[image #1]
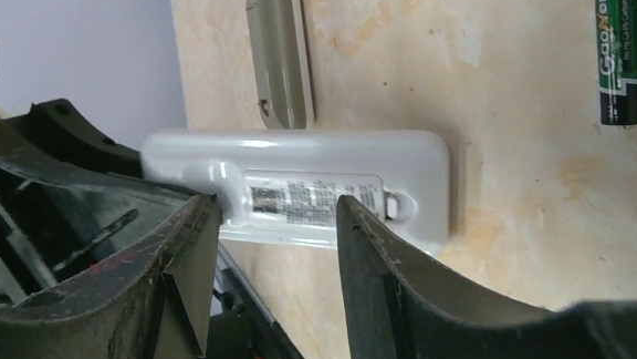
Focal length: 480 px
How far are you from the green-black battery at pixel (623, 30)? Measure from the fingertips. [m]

0.101 meters.

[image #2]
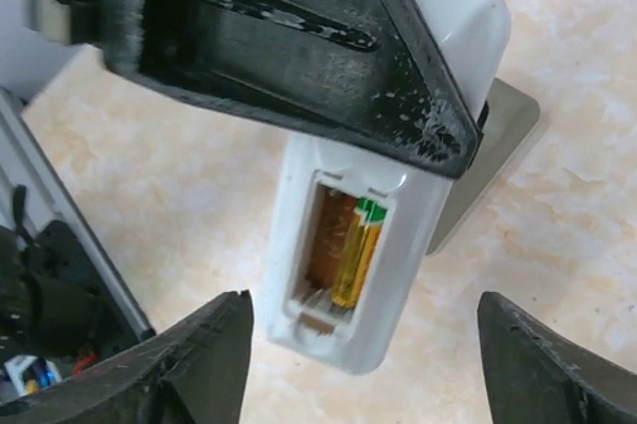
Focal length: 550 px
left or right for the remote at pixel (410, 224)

Right.

